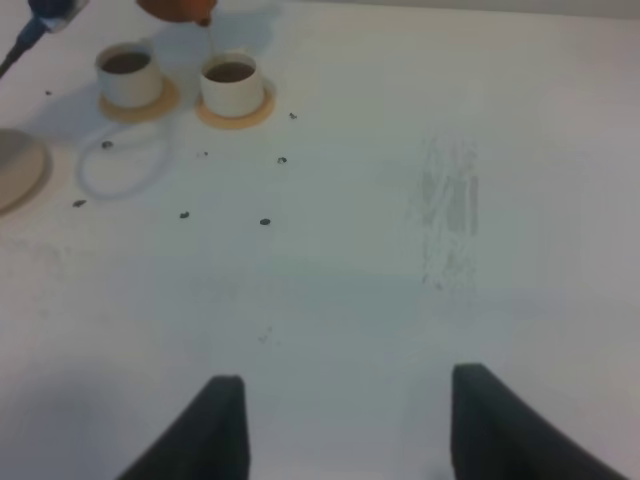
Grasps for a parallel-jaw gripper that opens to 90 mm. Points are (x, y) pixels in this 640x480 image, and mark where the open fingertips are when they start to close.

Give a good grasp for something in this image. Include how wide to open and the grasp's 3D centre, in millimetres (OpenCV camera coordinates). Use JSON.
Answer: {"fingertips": [[190, 102], [274, 90]], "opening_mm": 77, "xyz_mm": [-78, -136, 553]}

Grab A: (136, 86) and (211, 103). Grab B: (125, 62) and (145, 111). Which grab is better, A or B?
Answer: B

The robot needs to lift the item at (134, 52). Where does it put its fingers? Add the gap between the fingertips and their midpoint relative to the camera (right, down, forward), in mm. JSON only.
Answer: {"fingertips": [[88, 96], [176, 78]], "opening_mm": 81, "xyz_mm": [-171, -145, 562]}

